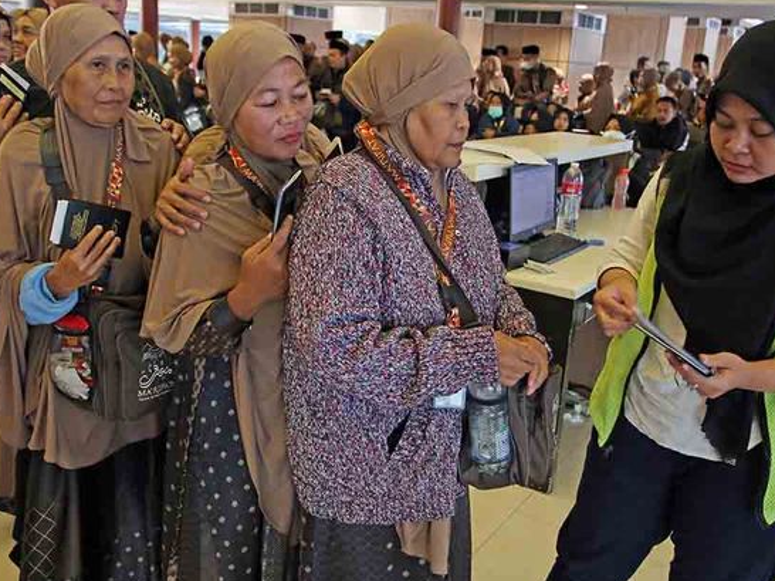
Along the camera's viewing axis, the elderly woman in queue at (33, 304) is 202.6 cm out.
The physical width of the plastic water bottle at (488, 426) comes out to 6.9 cm.
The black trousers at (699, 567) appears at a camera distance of 201.9 cm.
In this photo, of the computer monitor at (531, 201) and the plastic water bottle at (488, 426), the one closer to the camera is the plastic water bottle.
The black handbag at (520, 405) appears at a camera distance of 190.6 cm.
